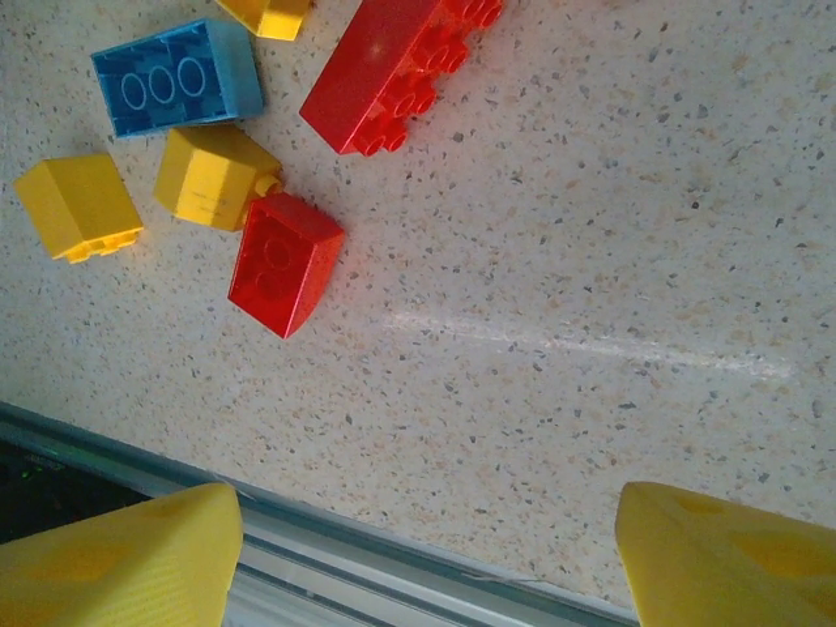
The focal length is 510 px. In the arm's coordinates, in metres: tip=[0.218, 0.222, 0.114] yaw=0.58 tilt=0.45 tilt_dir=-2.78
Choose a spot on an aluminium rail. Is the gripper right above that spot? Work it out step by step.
Aluminium rail: pixel (392, 555)
Where the gripper would land: (550, 318)
Offset right in the picture: about -0.076 m
Offset up in the picture: about -0.153 m
Picture right, in the arm's axes = (cos(yaw), sin(yaw)) = (cos(0.58), sin(0.58)) = (0.836, 0.548)
Picture up, in the arm's axes = (-sin(yaw), cos(yaw)) = (-0.548, 0.836)
Move = offset right * picture right + offset up * picture up = -0.076 * (0.836, 0.548) + (-0.153) * (-0.548, 0.836) = (0.020, -0.170) m
Goal = tip + move = (0.218, 0.222) + (0.020, -0.170) = (0.238, 0.052) m
Distance to move = sqrt(0.020^2 + (-0.170)^2) = 0.171 m
Lined up (within 0.02 m)? 0.171 >= 0.02, so no
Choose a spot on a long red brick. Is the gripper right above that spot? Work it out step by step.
Long red brick: pixel (399, 59)
Where the gripper would land: (550, 318)
Offset right in the picture: about -0.040 m
Offset up in the picture: about 0.083 m
Picture right, in the arm's axes = (cos(yaw), sin(yaw)) = (cos(0.58), sin(0.58)) = (0.836, 0.548)
Picture up, in the arm's axes = (-sin(yaw), cos(yaw)) = (-0.548, 0.836)
Move = offset right * picture right + offset up * picture up = -0.040 * (0.836, 0.548) + 0.083 * (-0.548, 0.836) = (-0.079, 0.047) m
Goal = tip + move = (0.218, 0.222) + (-0.079, 0.047) = (0.139, 0.269) m
Distance to move = sqrt((-0.079)^2 + 0.047^2) = 0.092 m
Lined up (within 0.02 m)? 0.092 >= 0.02, so no
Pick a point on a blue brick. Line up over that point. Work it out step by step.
Blue brick: pixel (176, 79)
Where the gripper would land: (550, 318)
Offset right in the picture: about -0.137 m
Offset up in the picture: about 0.084 m
Picture right, in the arm's axes = (cos(yaw), sin(yaw)) = (cos(0.58), sin(0.58)) = (0.836, 0.548)
Picture up, in the arm's axes = (-sin(yaw), cos(yaw)) = (-0.548, 0.836)
Move = offset right * picture right + offset up * picture up = -0.137 * (0.836, 0.548) + 0.084 * (-0.548, 0.836) = (-0.161, -0.005) m
Goal = tip + move = (0.218, 0.222) + (-0.161, -0.005) = (0.057, 0.217) m
Distance to move = sqrt((-0.161)^2 + (-0.005)^2) = 0.161 m
Lined up already (within 0.02 m)? 0.161 >= 0.02, so no
